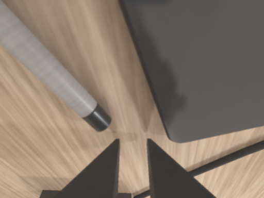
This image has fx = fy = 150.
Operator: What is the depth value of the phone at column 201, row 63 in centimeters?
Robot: 6.1
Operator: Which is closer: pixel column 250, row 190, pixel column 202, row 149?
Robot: pixel column 202, row 149
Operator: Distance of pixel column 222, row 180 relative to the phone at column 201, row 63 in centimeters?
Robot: 13.7
